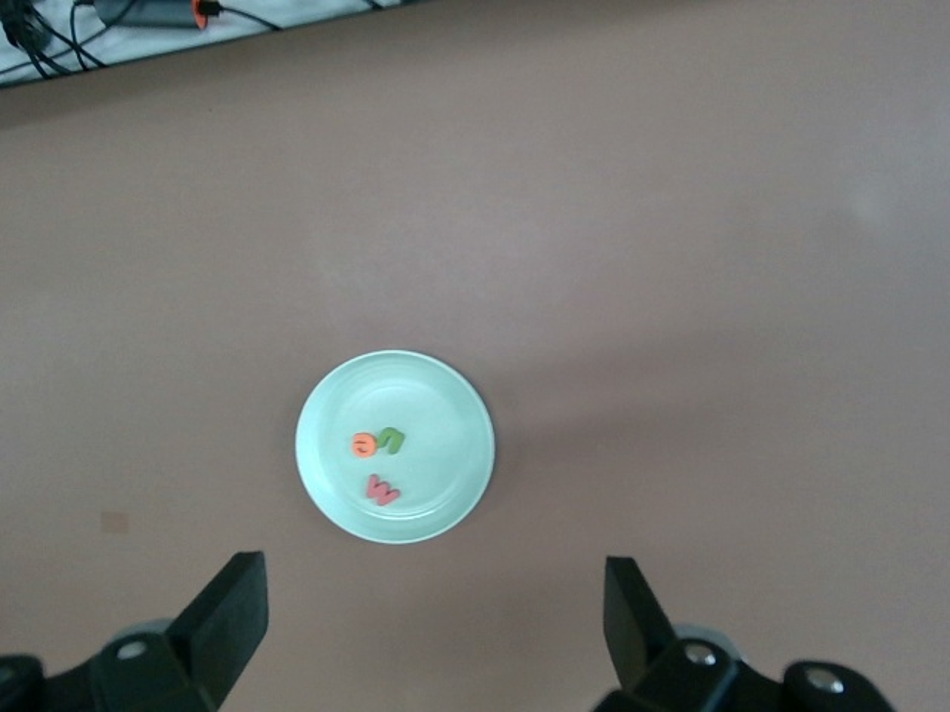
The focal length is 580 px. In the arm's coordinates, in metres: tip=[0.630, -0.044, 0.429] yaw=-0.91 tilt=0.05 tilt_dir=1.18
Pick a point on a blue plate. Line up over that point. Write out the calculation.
Blue plate: at (394, 429)
Spot straight below the gripper: (475, 390)
Offset right in the image ≈ -0.085 m
Offset up in the image ≈ -0.043 m
Image right, in the arm's axes = (cos(yaw), sin(yaw)) = (cos(-0.91), sin(-0.91)) = (0.614, -0.790)
Image up, in the arm's axes = (-sin(yaw), cos(yaw)) = (0.790, 0.614)
Move = offset right * image right + offset up * image up = -0.085 * (0.614, -0.790) + (-0.043) * (0.790, 0.614) = (-0.086, 0.041) m
Goal = tip + move = (0.630, -0.044) + (-0.086, 0.041) = (0.544, -0.003) m
Distance to move = sqrt((-0.086)^2 + 0.041^2) = 0.095 m
Lined up already (within 0.02 m)? 0.095 >= 0.02, so no
